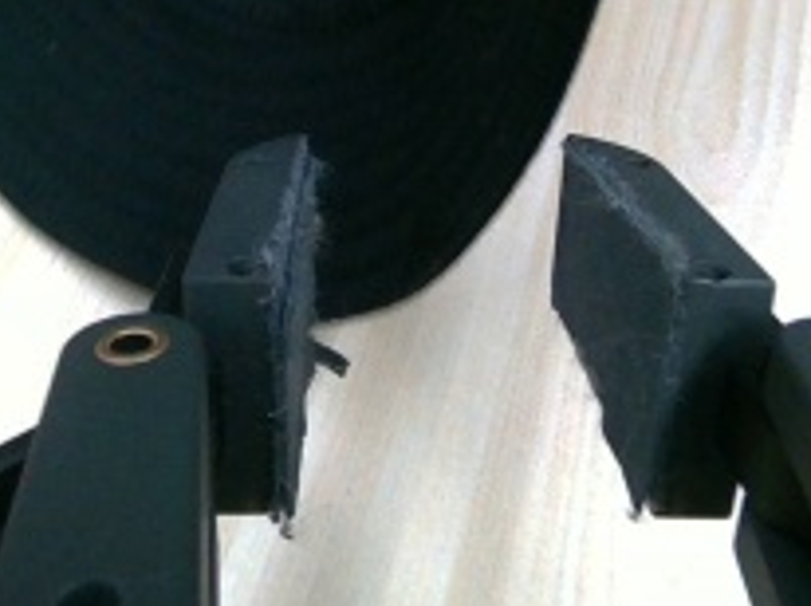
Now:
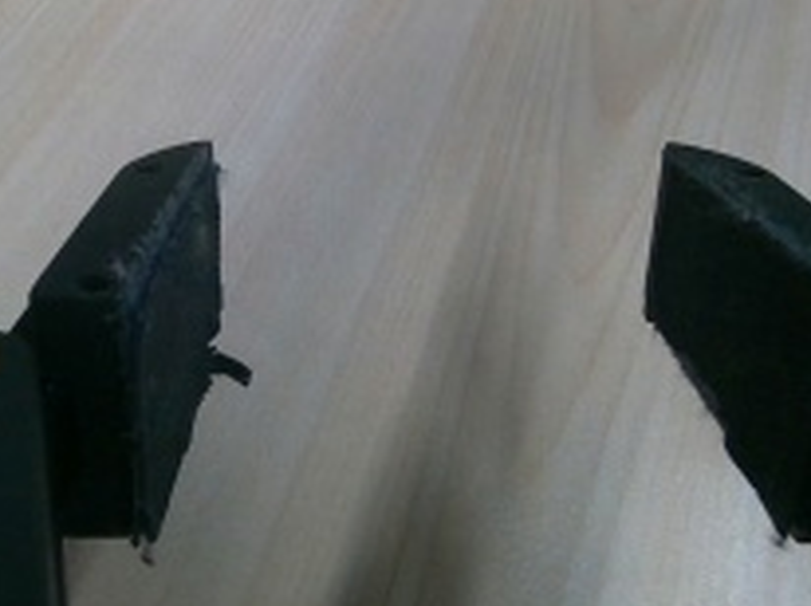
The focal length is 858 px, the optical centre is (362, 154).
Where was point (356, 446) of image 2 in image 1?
out of view
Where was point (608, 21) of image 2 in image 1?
hidden
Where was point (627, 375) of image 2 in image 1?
out of view
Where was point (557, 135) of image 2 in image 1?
hidden
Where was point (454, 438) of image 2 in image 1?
out of view
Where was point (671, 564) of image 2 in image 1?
out of view
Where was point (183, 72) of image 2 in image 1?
hidden
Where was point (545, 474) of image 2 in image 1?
out of view
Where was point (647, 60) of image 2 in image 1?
hidden
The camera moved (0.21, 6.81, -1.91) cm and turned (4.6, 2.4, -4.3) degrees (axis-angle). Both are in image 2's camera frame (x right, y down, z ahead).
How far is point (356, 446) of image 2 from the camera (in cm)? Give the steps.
Same point in image 1: out of view, so can't triangulate
Depth by eye ~ 14.9 cm
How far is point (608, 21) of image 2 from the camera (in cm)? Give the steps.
Same point in image 1: hidden, so can't triangulate
Depth by eye ~ 21.3 cm
